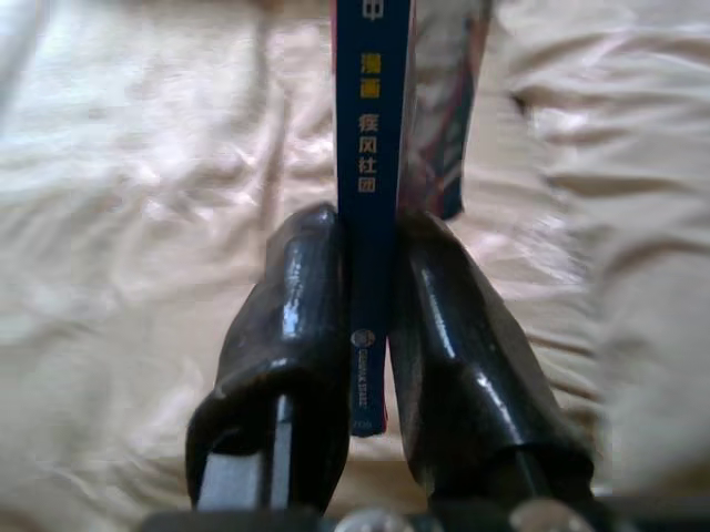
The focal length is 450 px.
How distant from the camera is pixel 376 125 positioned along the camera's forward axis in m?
0.07

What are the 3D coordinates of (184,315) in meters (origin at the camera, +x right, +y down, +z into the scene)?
(-0.132, 0.045, 0.356)

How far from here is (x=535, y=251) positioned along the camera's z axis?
1.221 feet

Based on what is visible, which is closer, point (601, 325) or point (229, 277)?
point (601, 325)

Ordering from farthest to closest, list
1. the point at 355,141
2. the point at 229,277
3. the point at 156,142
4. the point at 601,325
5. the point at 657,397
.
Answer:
the point at 156,142
the point at 229,277
the point at 601,325
the point at 657,397
the point at 355,141

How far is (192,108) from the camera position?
0.47m

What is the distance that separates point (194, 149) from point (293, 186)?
0.11 meters

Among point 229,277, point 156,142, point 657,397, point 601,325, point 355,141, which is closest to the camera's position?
point 355,141

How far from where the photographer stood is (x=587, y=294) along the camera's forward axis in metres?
0.34

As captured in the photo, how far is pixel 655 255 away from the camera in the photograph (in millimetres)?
287

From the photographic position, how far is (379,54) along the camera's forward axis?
64 mm

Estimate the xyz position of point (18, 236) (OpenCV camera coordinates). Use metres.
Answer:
(-0.291, -0.020, 0.391)

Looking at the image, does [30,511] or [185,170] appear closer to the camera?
[30,511]

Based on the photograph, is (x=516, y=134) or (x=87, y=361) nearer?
(x=87, y=361)

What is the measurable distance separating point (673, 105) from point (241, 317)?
376mm

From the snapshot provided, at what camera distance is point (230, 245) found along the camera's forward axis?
386 mm

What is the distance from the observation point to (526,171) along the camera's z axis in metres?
0.42

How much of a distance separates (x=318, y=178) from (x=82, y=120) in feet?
0.85

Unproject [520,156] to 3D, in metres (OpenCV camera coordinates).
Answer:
(0.166, -0.100, 0.429)

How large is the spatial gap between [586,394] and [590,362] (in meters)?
0.02

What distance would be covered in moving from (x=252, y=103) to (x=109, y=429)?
0.33 metres

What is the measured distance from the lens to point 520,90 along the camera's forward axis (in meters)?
0.45

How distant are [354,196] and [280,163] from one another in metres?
0.37
